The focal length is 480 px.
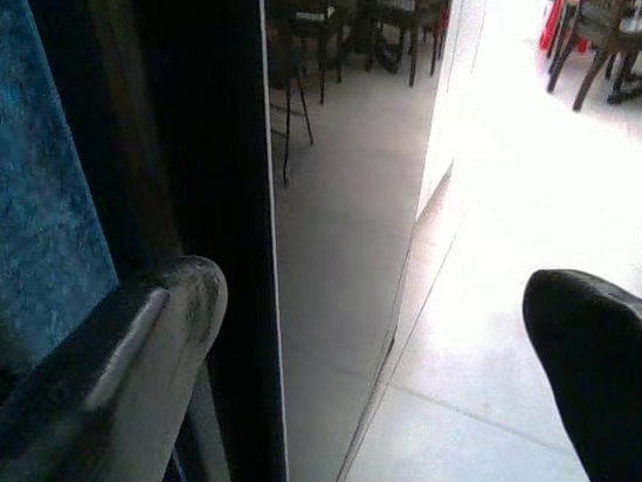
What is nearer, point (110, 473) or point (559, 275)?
point (110, 473)

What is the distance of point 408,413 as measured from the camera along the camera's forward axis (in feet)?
3.008

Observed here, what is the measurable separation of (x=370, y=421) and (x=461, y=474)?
0.614ft

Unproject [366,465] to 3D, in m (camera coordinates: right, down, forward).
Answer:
(0.084, 0.413, 0.857)

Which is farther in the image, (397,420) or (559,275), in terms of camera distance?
(397,420)

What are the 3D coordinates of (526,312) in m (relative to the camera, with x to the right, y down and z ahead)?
(0.046, 0.016, 0.105)

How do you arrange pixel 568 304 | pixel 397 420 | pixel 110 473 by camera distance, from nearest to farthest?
pixel 110 473, pixel 568 304, pixel 397 420

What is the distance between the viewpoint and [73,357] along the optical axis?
63mm

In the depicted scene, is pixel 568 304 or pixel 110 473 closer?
pixel 110 473

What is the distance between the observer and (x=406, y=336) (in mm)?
1047

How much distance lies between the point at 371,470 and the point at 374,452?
1.34 inches

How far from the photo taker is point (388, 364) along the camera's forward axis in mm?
995

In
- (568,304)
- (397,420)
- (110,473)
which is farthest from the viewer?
(397,420)

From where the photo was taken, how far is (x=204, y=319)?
9.2 centimetres

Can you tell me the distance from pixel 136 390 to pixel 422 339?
3.368ft

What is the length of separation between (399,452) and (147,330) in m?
0.901

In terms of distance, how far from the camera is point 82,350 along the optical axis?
0.064 meters

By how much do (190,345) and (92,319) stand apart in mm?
19

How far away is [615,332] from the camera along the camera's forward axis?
7.5 centimetres

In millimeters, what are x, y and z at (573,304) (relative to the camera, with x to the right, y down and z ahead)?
(47, 12, 87)

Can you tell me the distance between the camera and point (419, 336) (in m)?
1.045

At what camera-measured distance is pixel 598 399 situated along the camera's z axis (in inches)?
3.00
